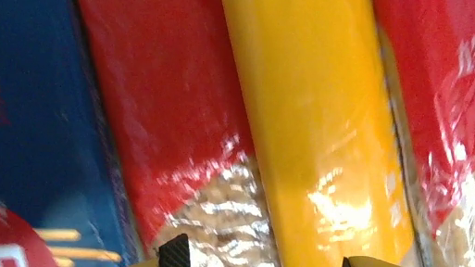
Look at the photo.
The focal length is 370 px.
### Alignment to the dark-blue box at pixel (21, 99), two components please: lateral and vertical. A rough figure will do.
3 in left, 1 in up.

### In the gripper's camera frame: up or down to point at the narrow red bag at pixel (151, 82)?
Up.

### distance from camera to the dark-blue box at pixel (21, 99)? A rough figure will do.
4 in.

